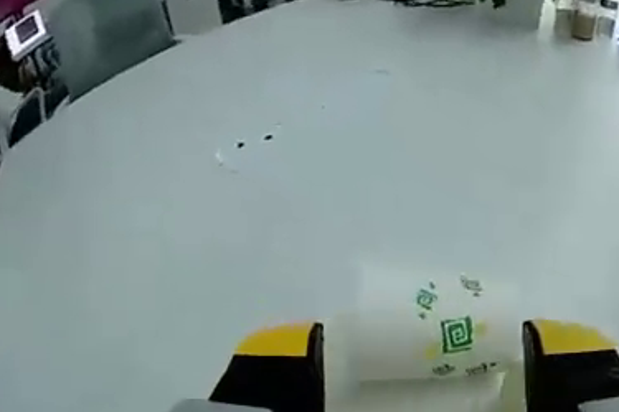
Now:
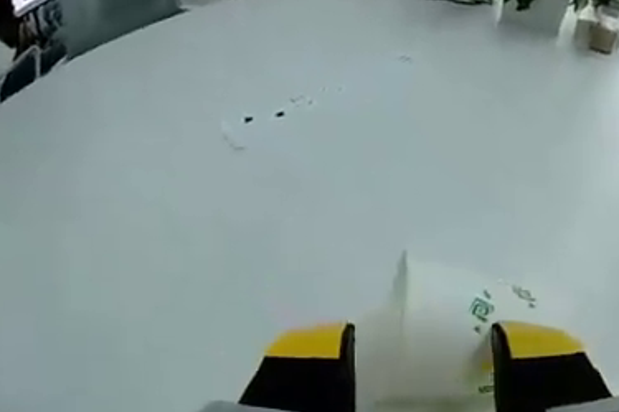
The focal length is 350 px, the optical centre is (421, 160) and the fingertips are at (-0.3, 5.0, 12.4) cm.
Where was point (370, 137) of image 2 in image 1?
[353, 151]
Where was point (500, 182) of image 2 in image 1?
[479, 181]
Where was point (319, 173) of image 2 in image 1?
[306, 190]
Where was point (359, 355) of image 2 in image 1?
[327, 352]
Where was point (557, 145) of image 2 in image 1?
[535, 139]
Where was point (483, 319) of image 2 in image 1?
[427, 307]
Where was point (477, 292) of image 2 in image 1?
[423, 284]
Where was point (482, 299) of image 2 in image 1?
[427, 290]
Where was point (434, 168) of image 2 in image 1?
[414, 175]
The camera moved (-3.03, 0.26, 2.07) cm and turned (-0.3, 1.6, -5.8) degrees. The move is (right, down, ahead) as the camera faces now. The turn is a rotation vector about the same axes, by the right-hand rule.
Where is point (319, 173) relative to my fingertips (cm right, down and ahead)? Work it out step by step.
Match in image 1: (306, 190)
Lens distortion: too large to triangulate
Depth by eye ~ 27.0 cm
Right of the camera ~ -8.1 cm
Down from the camera ~ 1.0 cm
Offset = (right, down, depth) - fingertips = (-8.1, 1.0, 27.0) - (-0.3, 5.0, 12.4) = (-7.8, -4.0, 14.6) cm
Between the fingers? no
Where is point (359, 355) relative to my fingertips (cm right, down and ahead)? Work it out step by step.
Match in image 1: (327, 352)
Lens distortion: too large to triangulate
Depth by eye ~ 16.4 cm
Right of the camera ~ -3.3 cm
Down from the camera ~ 10.4 cm
Offset = (right, down, depth) - fingertips = (-3.3, 10.4, 16.4) - (-0.3, 5.0, 12.4) = (-3.0, 5.4, 4.0) cm
Between the fingers? no
